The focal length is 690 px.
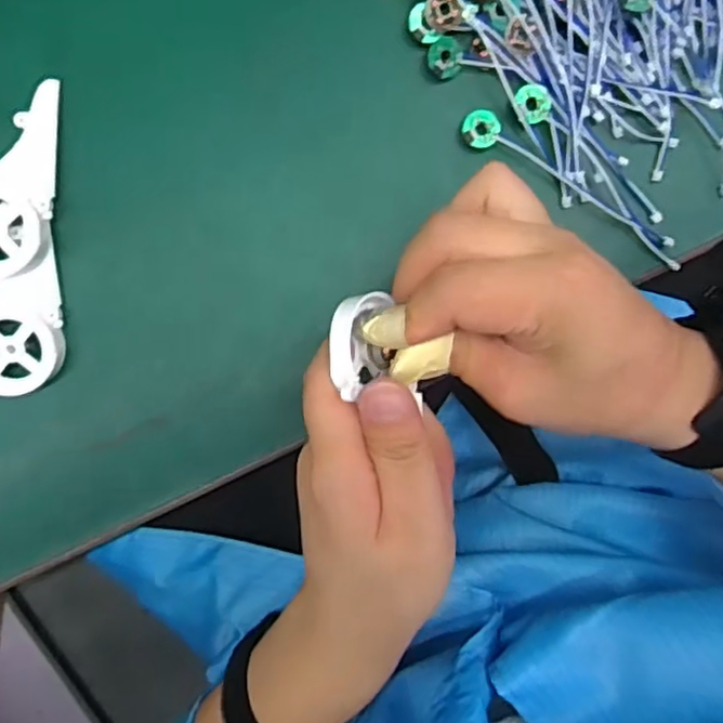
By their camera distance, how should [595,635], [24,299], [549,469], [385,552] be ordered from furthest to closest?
[549,469] → [24,299] → [595,635] → [385,552]

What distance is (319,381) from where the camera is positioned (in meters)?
0.263

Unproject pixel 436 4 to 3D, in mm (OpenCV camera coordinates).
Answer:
(35, -162, 315)

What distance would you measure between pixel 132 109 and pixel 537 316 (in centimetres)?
22.9

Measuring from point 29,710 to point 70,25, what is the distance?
3.376ft

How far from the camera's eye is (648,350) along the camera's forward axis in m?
0.247

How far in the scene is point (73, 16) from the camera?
1.100 ft

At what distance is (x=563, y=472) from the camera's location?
463mm

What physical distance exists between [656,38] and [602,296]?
0.166 metres

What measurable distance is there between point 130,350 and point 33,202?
0.079 m

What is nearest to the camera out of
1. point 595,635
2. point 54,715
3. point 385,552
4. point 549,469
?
point 385,552

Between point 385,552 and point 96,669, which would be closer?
point 385,552

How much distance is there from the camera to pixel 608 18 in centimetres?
31.6

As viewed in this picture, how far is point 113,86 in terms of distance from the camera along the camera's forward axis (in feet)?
1.116

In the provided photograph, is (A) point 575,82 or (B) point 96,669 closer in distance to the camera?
(A) point 575,82

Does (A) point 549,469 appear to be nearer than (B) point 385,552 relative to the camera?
No

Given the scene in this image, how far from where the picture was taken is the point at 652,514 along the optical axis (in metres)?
0.442

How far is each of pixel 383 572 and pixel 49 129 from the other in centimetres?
25.3

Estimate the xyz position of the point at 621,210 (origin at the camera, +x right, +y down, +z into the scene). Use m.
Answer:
(0.128, -0.074, 0.333)

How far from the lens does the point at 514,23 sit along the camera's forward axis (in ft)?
1.034

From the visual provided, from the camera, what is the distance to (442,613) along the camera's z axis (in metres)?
0.388

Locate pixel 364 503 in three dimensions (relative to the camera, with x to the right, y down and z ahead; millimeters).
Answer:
(1, 52, 252)

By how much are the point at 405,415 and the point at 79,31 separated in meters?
0.246
